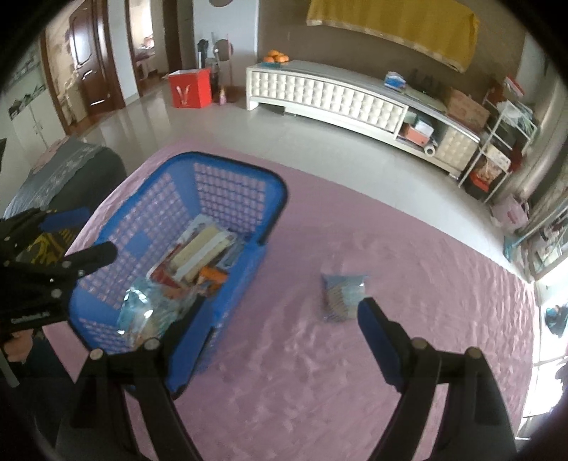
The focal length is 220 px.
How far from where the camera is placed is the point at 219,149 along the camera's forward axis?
0.474 m

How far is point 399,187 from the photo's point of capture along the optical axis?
3.744ft

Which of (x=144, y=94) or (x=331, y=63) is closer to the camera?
(x=331, y=63)

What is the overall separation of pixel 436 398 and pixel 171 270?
1.495 ft

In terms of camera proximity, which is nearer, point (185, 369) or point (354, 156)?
point (185, 369)

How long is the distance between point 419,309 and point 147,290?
396 millimetres

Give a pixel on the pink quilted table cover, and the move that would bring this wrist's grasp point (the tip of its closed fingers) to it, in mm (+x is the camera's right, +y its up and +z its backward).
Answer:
(355, 354), offset (95, -119, -128)

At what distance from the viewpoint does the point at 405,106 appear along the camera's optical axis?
103.7 centimetres

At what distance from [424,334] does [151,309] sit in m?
0.386

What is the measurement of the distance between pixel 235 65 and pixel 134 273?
2061 millimetres

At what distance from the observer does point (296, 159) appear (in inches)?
47.32

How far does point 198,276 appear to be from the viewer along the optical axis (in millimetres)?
278

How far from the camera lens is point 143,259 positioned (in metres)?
0.265

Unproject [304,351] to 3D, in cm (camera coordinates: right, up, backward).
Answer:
(2.5, -14.5, -25.8)

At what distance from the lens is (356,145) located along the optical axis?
1.318 meters

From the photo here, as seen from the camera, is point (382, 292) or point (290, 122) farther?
point (290, 122)

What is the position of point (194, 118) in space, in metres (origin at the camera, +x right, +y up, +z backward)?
(-0.750, 1.011, -1.475)

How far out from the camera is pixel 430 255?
0.350 meters
